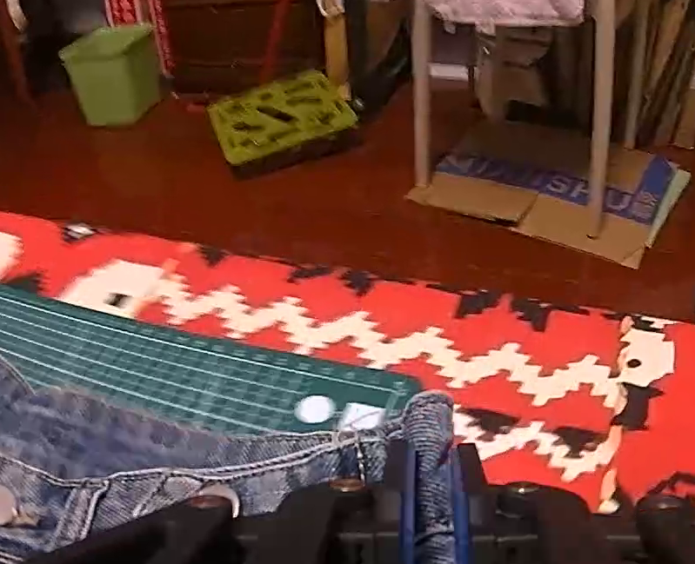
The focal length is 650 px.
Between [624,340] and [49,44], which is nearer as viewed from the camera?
[624,340]

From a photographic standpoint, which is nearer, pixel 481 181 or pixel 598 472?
pixel 598 472

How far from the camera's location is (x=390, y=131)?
4.935 feet

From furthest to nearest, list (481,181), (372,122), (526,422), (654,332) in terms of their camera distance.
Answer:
(372,122) → (481,181) → (654,332) → (526,422)

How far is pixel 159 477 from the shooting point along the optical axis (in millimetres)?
198

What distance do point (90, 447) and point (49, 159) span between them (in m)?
1.645

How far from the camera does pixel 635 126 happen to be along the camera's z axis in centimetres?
127.6

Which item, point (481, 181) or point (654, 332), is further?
point (481, 181)

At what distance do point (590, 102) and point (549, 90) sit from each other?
0.363 ft

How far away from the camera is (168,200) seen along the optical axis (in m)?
1.380

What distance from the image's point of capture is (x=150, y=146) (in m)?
1.604

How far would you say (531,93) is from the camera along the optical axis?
1445mm

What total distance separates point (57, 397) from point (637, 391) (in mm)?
232

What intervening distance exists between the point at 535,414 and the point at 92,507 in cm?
16.2

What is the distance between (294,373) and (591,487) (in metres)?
0.124

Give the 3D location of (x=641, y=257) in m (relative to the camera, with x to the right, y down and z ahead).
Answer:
(0.517, -0.046, 1.067)

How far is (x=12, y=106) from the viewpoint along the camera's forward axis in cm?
200.2

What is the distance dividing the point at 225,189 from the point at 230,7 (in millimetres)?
567

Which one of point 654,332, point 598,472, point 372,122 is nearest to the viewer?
point 598,472

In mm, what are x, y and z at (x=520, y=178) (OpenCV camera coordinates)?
(349, -213, 1281)

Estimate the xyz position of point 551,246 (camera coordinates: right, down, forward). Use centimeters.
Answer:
(36.6, -6.6, 113.0)

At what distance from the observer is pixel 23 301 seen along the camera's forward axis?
0.320 m

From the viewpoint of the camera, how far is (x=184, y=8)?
65.23 inches
